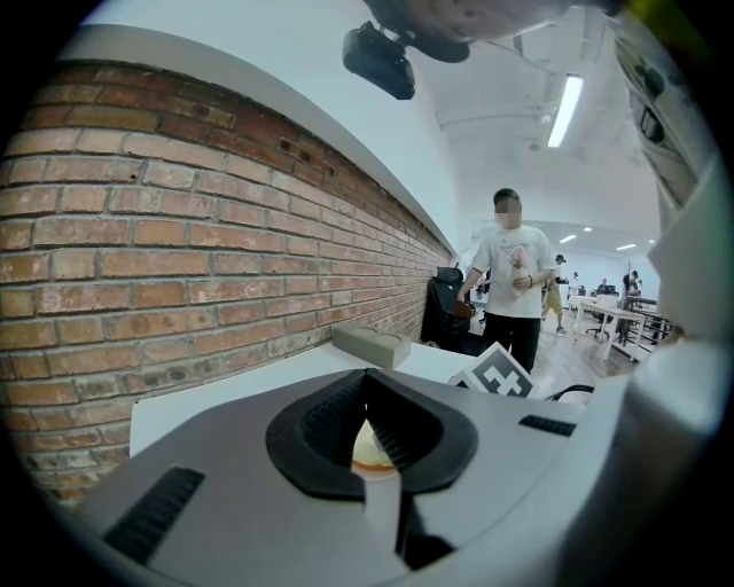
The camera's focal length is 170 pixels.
(1) What's the as-the-crow-flies distance from the person seen at (512,287) to the point at (518,200)?
[a] 59.9cm [b] 14.1cm [c] 123.2cm [d] 29.1cm
Solution: a
(2) what's the real distance the point at (410,163) to the point at (216,297)
[a] 95.9cm [b] 66.5cm
Solution: a
(3) Depth estimate for the person seen at (512,287), please.
[a] 92.3cm [b] 190.9cm [c] 64.2cm [d] 132.8cm
Solution: a
(4) Check which of the point at (518,200) and the point at (257,342) is farther from the camera.
[a] the point at (518,200) [b] the point at (257,342)
Solution: a
(5) Quick one: depth of the point at (216,297)?
[a] 93.2cm [b] 53.0cm [c] 30.1cm
Solution: c
